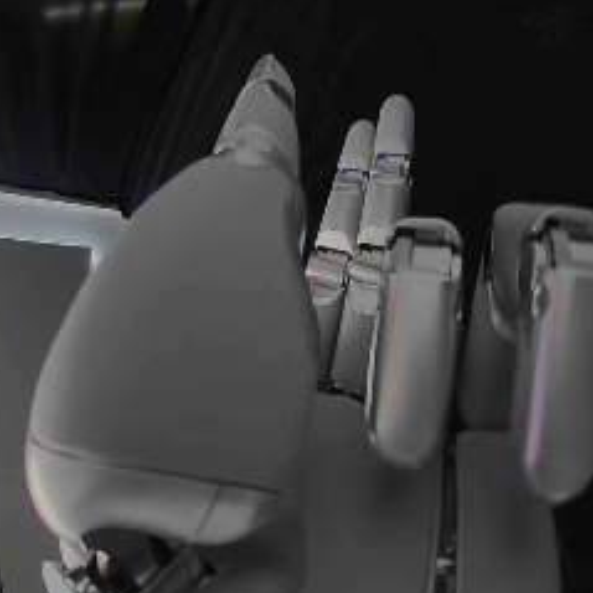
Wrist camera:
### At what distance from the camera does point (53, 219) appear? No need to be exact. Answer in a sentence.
Its depth is about 46 inches.

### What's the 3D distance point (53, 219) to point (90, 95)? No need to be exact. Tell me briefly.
Roughly 18 inches in a straight line.

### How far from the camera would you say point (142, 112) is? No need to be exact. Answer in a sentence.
It's about 46 inches away.

